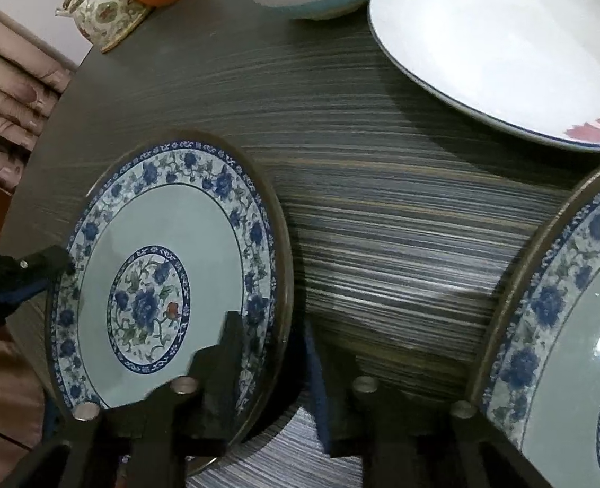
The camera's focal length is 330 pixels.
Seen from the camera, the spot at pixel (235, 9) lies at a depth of 24 centimetres.
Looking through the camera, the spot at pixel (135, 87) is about 27 centimetres away.
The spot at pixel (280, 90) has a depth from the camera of 18 centimetres.
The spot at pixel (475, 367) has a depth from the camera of 8 centimetres.
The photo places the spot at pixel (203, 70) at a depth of 22 centimetres.
